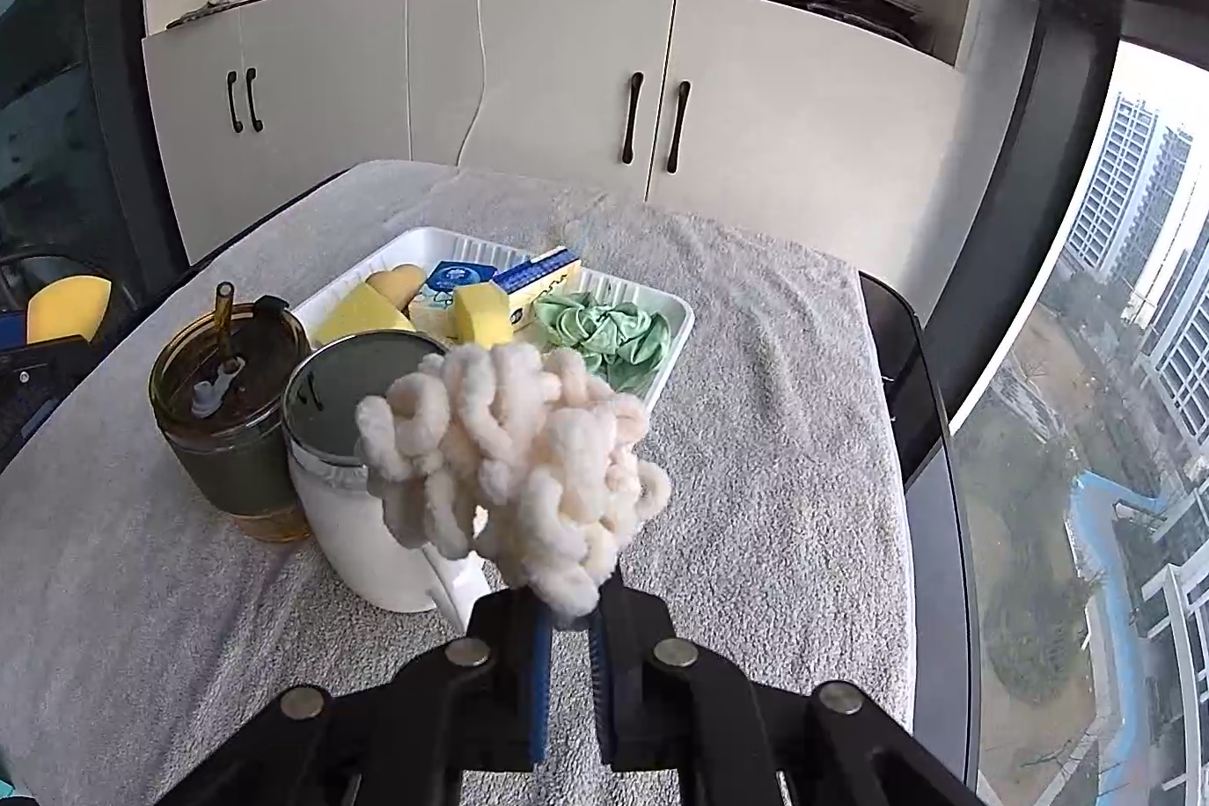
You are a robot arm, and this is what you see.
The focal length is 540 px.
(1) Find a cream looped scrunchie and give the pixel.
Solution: column 509, row 443
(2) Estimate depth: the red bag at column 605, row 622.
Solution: red bag not visible
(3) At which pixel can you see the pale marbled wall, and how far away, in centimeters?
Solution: can't see any pale marbled wall
